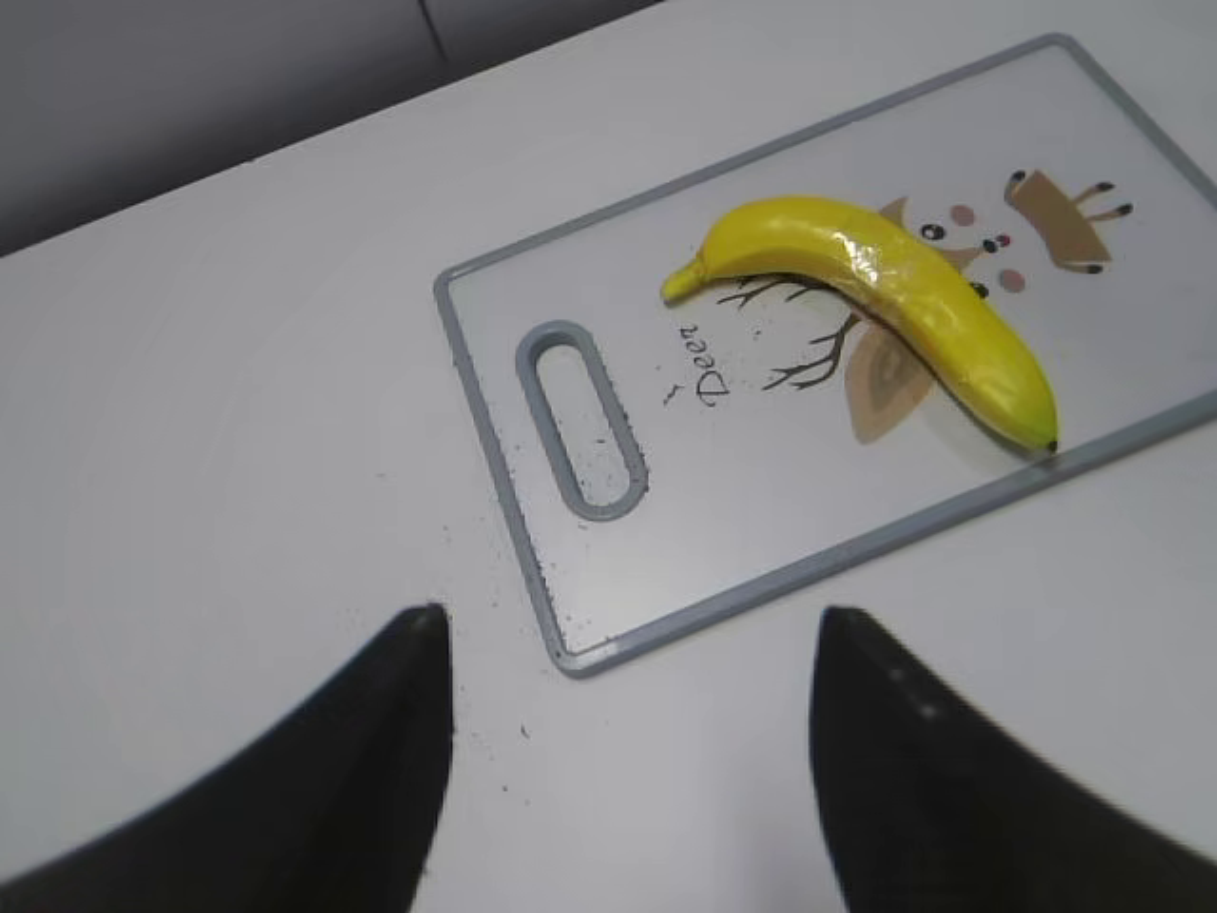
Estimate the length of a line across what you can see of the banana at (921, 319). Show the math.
Real size ≈ 15.8 cm
Edges: (708, 233), (1038, 366)
Size in pixels = √((1038 − 708)² + (366 − 233)²) = 356 px
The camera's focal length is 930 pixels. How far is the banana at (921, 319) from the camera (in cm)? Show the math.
Depth = focal length × real size / size in pixels = 930 × 15.8 / 356 = 41.3 cm
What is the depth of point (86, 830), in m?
0.412
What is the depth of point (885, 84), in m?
0.502
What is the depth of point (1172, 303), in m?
0.413
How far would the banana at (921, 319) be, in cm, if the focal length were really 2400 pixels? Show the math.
Depth = focal length × real size / size in pixels = 2400 × 15.8 / 356 = 106.5 cm
